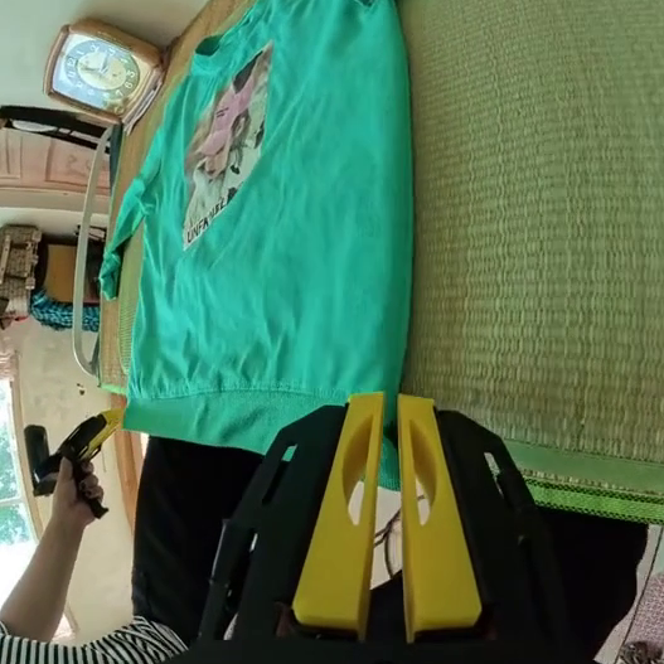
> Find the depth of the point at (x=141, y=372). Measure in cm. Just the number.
60.8
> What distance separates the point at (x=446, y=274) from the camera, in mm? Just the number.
220
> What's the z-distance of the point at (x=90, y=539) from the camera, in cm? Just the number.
275.9
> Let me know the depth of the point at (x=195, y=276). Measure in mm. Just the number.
496
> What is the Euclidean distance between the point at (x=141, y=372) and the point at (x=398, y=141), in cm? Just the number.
57.4
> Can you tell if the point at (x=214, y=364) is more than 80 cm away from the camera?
No.
